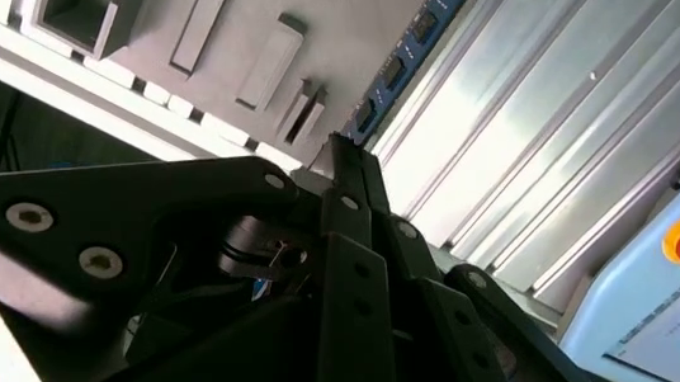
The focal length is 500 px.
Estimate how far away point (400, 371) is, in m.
0.088
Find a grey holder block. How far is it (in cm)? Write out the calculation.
Position in the image: (286, 38)
Endpoints: (247, 108), (295, 20)
Apparent span = sqrt((295 - 247)^2 + (108 - 20)^2) = 100 px
Real span: about 5.7 cm
Depth = focal length * real span / apparent span = 500 * 5.7 / 100 = 28.5 cm
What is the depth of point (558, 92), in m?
0.304
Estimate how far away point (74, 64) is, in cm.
31.1
